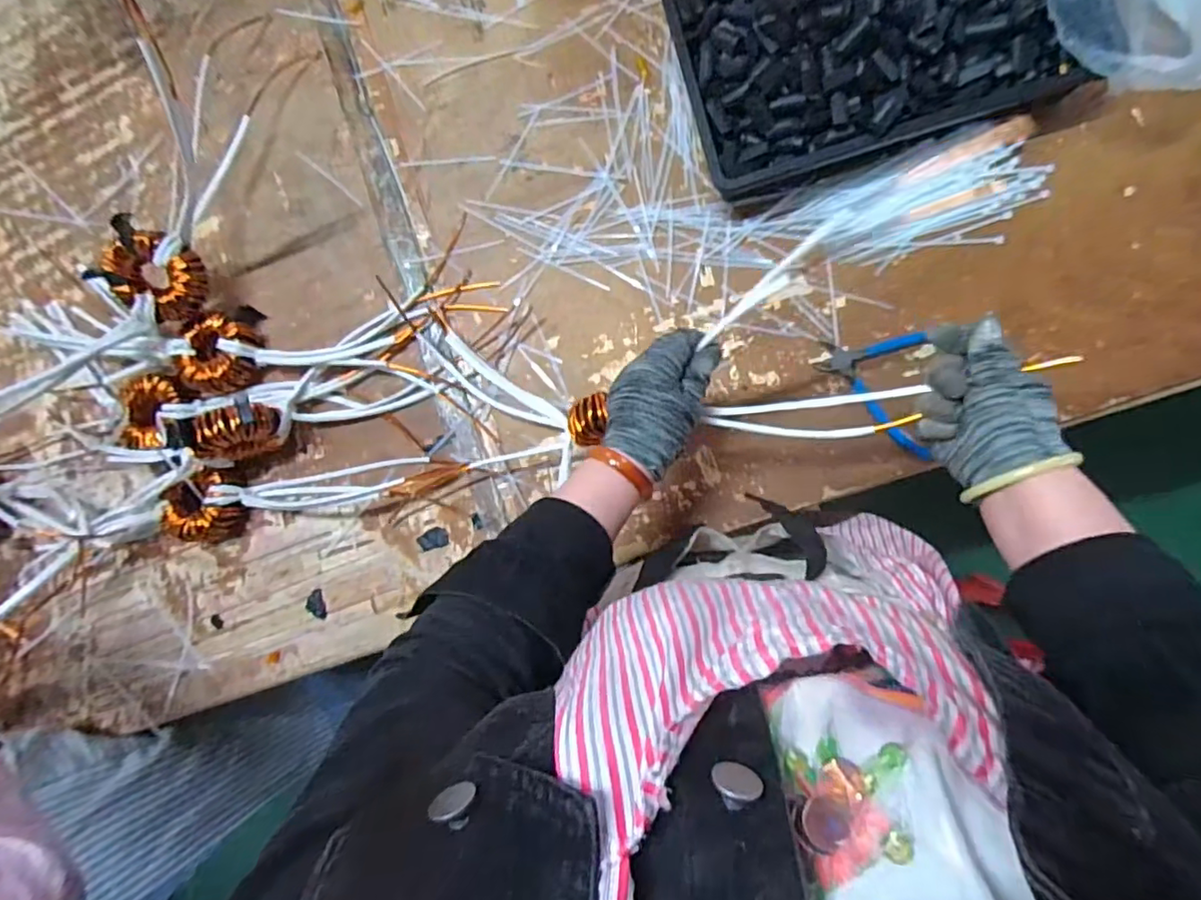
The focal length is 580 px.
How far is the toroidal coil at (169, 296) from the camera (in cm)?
62.3
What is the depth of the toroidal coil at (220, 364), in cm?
66.1
